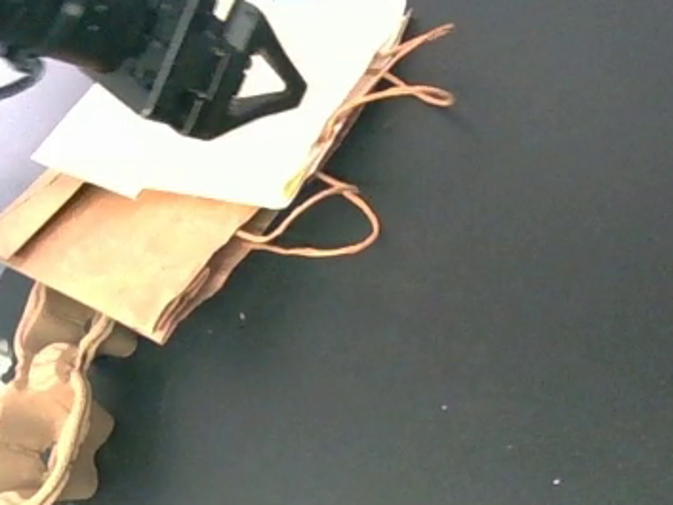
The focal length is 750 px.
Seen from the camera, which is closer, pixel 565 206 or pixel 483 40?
pixel 565 206

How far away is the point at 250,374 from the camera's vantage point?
1.654ft

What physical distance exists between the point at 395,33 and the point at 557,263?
25.8cm

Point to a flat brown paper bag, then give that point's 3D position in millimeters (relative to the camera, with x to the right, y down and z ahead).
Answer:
(105, 254), at (-171, 2, 582)

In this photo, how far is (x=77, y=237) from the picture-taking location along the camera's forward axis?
0.62m

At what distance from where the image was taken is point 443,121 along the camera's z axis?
0.52 meters

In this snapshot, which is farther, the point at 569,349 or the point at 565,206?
the point at 565,206

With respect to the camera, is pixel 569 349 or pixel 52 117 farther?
pixel 52 117

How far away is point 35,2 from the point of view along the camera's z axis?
31.1 centimetres

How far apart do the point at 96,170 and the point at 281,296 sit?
0.699 feet

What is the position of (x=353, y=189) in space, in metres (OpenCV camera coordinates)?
(0.013, -0.044, 0.535)

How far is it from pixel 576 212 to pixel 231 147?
0.880ft

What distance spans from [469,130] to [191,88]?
217 millimetres

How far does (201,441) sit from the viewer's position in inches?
19.63

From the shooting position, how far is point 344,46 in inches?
23.76

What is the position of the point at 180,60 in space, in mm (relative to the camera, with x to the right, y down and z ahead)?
(-68, -84, 342)

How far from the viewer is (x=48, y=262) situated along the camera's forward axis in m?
0.61

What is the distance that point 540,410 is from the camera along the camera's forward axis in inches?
14.66
